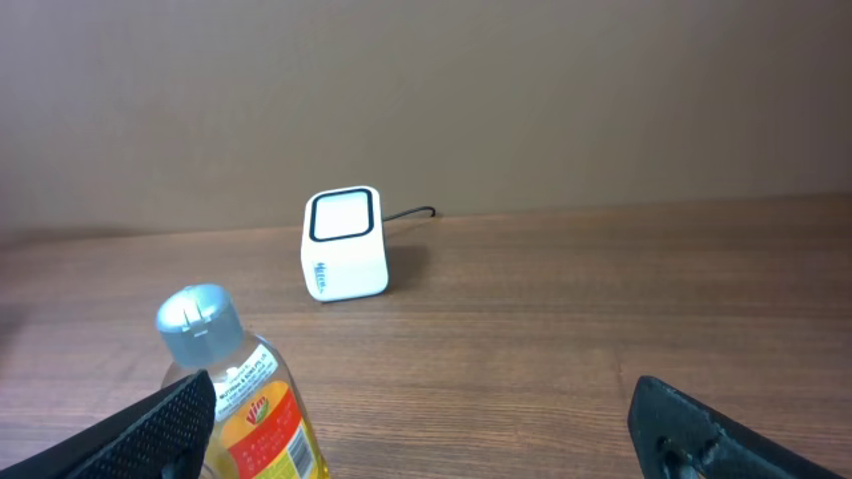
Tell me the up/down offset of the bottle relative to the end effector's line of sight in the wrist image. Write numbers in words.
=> one hundred millimetres down
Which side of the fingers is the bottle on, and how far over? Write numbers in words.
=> seventy-five millimetres to the left
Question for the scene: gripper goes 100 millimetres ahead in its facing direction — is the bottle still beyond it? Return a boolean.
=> false
